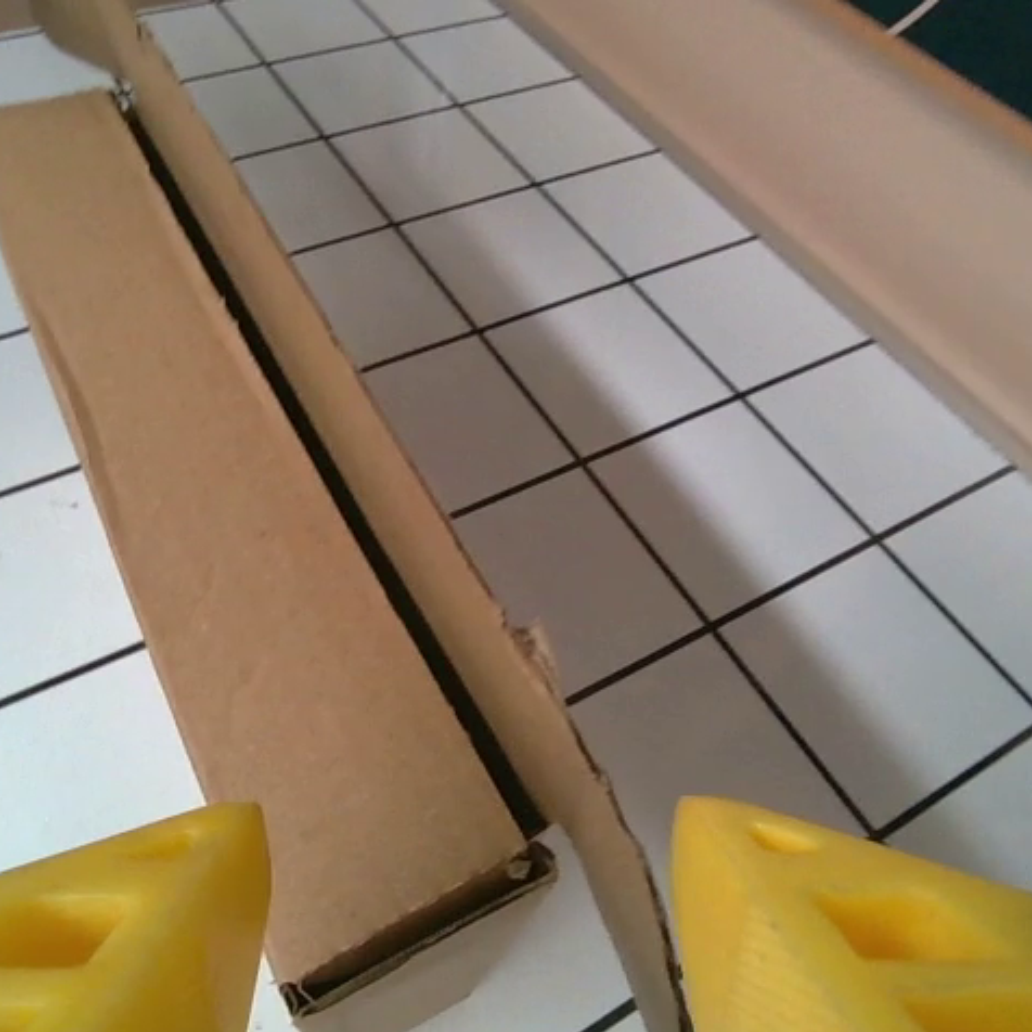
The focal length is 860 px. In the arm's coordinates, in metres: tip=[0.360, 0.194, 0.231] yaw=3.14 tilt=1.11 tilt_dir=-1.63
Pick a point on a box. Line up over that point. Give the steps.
Box: pixel (354, 692)
Going straight down, the gripper lands at: (430, 959)
Offset right in the image ≈ -0.015 m
Offset up in the image ≈ 0.046 m
Image right, in the arm's axes = (cos(yaw), sin(yaw)) = (cos(3.14), sin(3.14)) = (-1.000, 0.002)
Image up, in the arm's axes = (-sin(yaw), cos(yaw)) = (-0.002, -1.000)
Move = offset right · image right + offset up · image up = -0.015 · (-1.000, 0.002) + 0.046 · (-0.002, -1.000) = (0.015, -0.046) m
New position = tip + move = (0.360, 0.194) + (0.015, -0.046) = (0.375, 0.148) m
Distance to move = √(0.015² + (-0.046)²) = 0.048 m
Already lined up (within 0.02 m)? 0.048 ≥ 0.02, so no
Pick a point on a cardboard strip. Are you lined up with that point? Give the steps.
Cardboard strip: pixel (311, 710)
Going straight down, the gripper lands at: (430, 959)
Offset right in the image ≈ -0.023 m
Offset up in the image ≈ 0.042 m
Image right, in the arm's axes = (cos(yaw), sin(yaw)) = (cos(3.14), sin(3.14)) = (-1.000, 0.002)
Image up, in the arm's axes = (-sin(yaw), cos(yaw)) = (-0.002, -1.000)
Move = offset right · image right + offset up · image up = -0.023 · (-1.000, 0.002) + 0.042 · (-0.002, -1.000) = (0.023, -0.042) m
New position = tip + move = (0.360, 0.194) + (0.023, -0.042) = (0.383, 0.152) m
Distance to move = √(0.023² + (-0.042)²) = 0.048 m
Lined up (within 0.02 m)? 0.048 ≥ 0.02, so no
